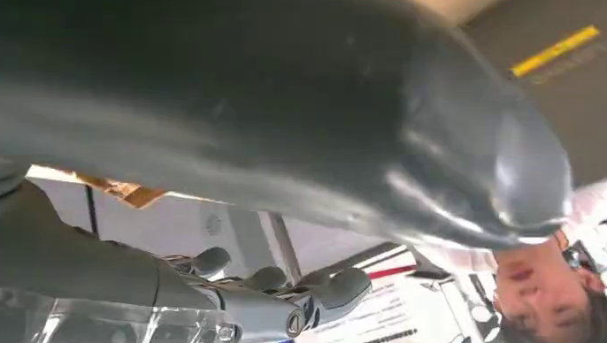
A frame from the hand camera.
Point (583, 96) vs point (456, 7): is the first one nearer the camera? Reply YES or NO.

YES

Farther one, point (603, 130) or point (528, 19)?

It's point (528, 19).

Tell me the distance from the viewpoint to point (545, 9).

Point (545, 9) sits about 44.3 cm away.

